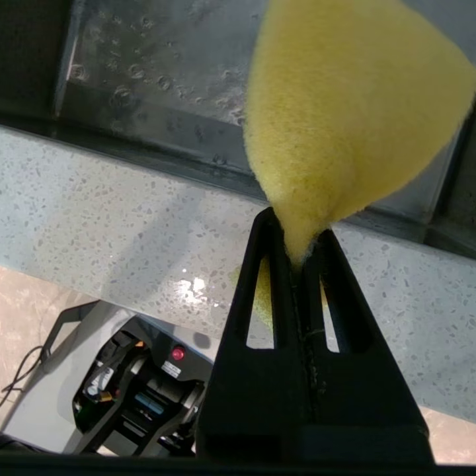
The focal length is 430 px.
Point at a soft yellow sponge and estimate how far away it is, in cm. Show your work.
Position in the image: (363, 83)
Edge pixels: (248, 158), (430, 24)
Size in pixels = √((430 − 248)² + (158 − 24)²) = 226 px
Real size ≈ 5.6 cm
Depth = focal length × real size / size in pixels = 430 × 5.6 / 226 = 10.7 cm
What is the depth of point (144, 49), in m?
0.524
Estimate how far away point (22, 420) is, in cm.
107.0
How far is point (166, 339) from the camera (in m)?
1.002
